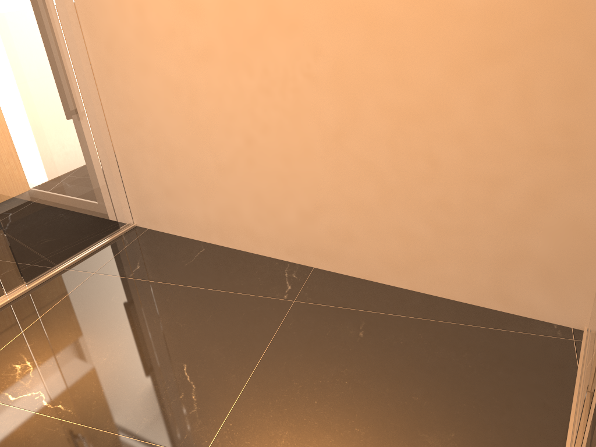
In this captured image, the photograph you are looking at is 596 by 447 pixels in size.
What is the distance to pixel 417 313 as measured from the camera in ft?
8.43

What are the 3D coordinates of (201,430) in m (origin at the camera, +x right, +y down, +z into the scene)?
(-0.38, 0.82, 2.05)

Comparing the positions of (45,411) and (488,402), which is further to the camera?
(45,411)

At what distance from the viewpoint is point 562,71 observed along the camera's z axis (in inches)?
76.1

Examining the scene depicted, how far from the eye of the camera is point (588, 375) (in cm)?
153

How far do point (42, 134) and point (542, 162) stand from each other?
267cm

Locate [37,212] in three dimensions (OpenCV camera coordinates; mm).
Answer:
(-1550, -68, 3071)

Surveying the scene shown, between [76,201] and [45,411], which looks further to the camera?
[76,201]

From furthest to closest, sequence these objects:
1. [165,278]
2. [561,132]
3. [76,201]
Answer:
[76,201] > [165,278] > [561,132]

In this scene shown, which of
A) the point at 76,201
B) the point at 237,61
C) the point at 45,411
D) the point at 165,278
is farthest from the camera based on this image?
the point at 76,201

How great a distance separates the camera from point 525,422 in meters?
1.94

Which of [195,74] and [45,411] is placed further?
[195,74]

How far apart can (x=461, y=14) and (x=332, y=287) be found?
150 cm

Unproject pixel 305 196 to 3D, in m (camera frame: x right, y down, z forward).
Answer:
(0.04, -0.15, 2.83)

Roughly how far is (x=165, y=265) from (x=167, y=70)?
1.17 meters

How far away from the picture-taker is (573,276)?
226 cm

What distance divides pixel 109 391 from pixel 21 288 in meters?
1.20

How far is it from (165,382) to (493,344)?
1.48m

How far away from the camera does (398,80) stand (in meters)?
2.27

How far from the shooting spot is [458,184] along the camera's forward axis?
234cm

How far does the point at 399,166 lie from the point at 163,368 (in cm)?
145

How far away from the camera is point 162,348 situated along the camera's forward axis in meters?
2.51

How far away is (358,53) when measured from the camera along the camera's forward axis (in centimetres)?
231
